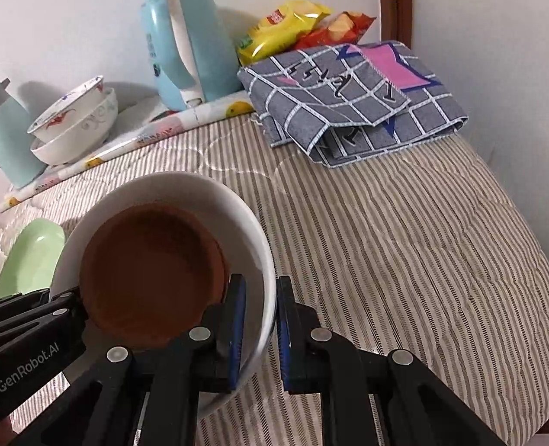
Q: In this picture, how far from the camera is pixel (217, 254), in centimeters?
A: about 11.4 centimeters
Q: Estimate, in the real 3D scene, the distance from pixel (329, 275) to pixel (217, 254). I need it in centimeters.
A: about 12.5 centimeters
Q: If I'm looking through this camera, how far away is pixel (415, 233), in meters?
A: about 0.223 meters
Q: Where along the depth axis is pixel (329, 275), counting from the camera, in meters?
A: about 0.214 meters
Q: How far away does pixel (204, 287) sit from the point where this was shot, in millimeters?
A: about 114 millimeters
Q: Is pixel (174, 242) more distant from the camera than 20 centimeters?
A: no
